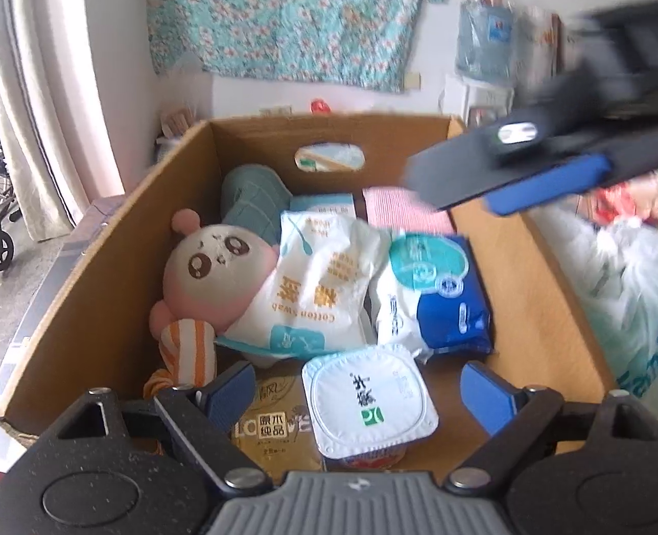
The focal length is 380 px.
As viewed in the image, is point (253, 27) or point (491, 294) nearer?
point (491, 294)

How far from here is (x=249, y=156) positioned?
430 mm

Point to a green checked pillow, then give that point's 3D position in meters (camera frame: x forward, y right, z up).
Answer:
[252,195], at (0.373, -0.077, 0.072)

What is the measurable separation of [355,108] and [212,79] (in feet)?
2.414

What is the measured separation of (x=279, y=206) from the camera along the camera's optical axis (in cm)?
40.3

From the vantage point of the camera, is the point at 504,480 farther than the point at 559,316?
No

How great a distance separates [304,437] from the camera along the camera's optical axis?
0.209 meters

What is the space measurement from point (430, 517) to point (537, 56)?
205.3 centimetres

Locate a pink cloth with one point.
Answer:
(400, 205)

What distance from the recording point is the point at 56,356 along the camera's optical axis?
174 mm

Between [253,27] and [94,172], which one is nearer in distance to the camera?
[94,172]

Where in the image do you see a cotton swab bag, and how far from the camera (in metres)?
(318, 287), 0.275 metres

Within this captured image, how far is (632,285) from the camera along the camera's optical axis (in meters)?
0.209

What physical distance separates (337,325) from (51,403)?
0.634 feet

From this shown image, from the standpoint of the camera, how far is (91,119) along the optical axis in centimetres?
118.3

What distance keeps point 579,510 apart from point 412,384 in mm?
158

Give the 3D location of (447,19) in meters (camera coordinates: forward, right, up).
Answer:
(1.517, 0.550, 1.220)

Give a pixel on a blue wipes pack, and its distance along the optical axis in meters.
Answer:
(431, 297), 0.269 meters

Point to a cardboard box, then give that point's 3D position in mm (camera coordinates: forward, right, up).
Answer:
(98, 256), at (224, -155, 8)

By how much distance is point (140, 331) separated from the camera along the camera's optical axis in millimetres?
264

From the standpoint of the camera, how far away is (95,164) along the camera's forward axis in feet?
4.251

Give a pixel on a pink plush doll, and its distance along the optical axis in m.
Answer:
[211,272], 0.275 m

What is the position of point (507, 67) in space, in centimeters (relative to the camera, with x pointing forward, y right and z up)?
(147.2, 80.9, 94.8)
